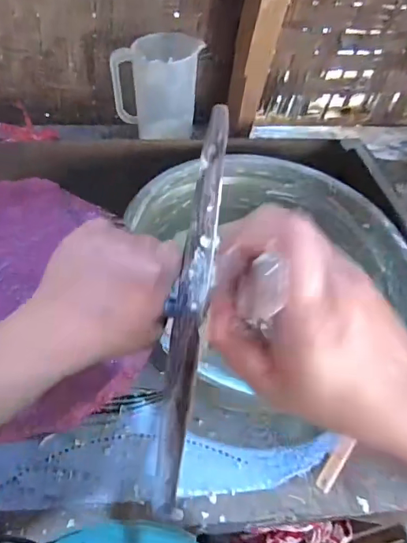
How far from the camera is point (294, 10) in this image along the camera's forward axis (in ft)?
2.671

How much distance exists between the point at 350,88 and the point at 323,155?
0.221 meters

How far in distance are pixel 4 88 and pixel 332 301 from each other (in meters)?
0.826

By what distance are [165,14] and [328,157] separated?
366 millimetres

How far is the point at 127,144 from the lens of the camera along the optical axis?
2.434 feet

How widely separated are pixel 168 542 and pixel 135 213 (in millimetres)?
420

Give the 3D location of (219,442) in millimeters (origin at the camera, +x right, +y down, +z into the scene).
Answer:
(18, 246, 665)

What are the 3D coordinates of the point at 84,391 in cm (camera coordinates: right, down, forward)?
(-12.3, 12.2, 44.8)

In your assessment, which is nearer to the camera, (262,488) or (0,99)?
(262,488)

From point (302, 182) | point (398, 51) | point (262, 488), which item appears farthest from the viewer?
point (398, 51)

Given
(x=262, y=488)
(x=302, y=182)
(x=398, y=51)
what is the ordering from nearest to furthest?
(x=262, y=488)
(x=302, y=182)
(x=398, y=51)

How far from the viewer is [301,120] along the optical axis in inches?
40.96

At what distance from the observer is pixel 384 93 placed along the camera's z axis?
993 millimetres

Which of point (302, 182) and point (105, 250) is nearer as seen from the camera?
point (105, 250)

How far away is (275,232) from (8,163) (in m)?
0.710

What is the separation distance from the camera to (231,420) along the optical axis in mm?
674

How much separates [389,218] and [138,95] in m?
0.472

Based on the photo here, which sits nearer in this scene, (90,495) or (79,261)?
(79,261)

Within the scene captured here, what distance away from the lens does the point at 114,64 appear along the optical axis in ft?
2.425

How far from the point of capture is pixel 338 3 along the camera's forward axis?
81.4 cm

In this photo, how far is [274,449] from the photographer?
2.186 ft

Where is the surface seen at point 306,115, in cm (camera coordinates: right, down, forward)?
(21.5, -34.1, 104.4)

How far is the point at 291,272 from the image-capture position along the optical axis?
18.2cm
